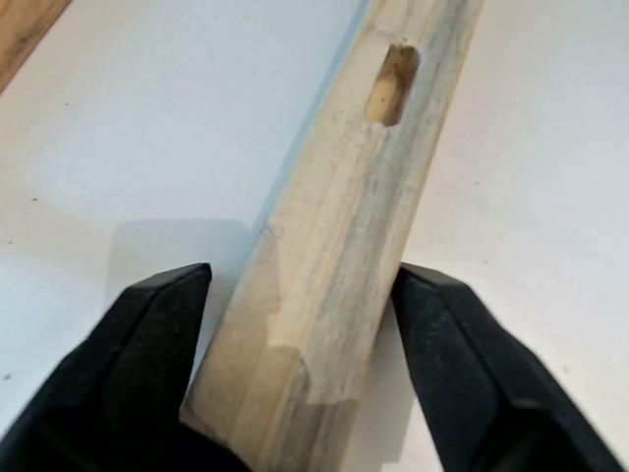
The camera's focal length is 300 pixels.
Need depth of point x=289, y=381 from the camera. (in centimetres)
7.5

What's the camera depth reading for point x=390, y=65? (in centimetres)
11.1

How much is the distance from point x=289, y=381 to point x=198, y=275? (in centimetres)
4.2

Based on this photo, what's the distance between point x=350, y=236 and point x=80, y=196? (in centimetres)
10.5

